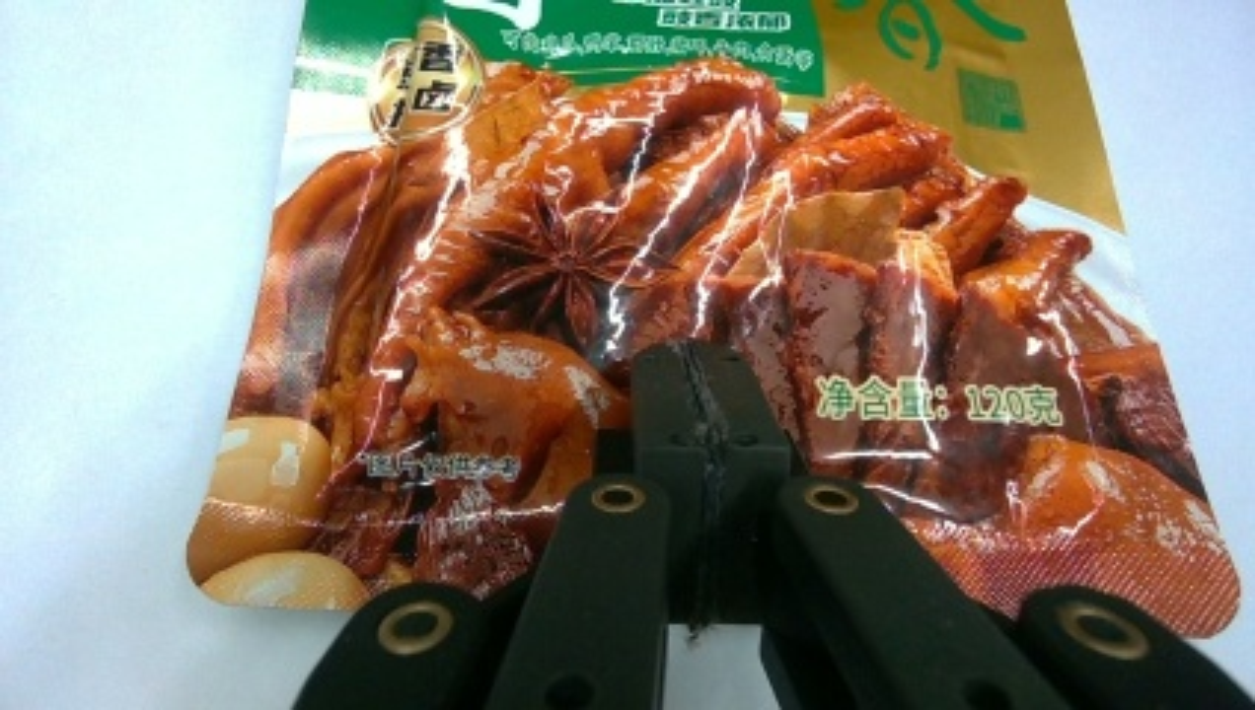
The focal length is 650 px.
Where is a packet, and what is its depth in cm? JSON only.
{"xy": [794, 181], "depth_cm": 12.1}
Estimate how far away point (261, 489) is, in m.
0.106
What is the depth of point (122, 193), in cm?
13.2
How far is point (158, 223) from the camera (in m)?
0.131
